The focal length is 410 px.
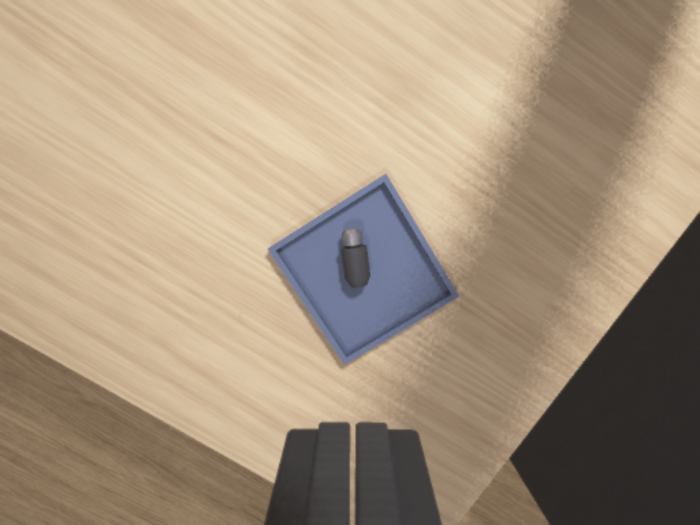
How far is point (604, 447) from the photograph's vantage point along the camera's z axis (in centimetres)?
64.6

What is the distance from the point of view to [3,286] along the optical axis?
0.337 metres

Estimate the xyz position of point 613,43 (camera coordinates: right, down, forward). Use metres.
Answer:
(0.199, -0.166, 0.310)

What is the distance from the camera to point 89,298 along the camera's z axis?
339mm

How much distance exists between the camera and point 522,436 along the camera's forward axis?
1.186 ft

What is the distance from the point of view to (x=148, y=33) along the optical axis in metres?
0.306

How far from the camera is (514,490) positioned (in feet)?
3.787

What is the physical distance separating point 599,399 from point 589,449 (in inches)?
3.42

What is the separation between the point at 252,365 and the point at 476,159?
251 mm

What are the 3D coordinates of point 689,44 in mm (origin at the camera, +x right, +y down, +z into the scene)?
(258, -165, 310)

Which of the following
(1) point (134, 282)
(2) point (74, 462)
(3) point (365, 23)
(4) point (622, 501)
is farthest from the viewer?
(2) point (74, 462)

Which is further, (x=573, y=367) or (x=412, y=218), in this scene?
(x=573, y=367)

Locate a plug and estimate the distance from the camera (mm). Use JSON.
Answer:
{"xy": [354, 259], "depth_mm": 311}

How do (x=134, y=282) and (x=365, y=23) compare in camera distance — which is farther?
(x=134, y=282)

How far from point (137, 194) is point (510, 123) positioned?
299 mm

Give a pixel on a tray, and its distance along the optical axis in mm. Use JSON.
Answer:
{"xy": [393, 268], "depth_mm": 333}

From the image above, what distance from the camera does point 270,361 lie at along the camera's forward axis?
349mm

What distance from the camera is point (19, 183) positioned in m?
0.323

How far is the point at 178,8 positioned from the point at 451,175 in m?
0.241
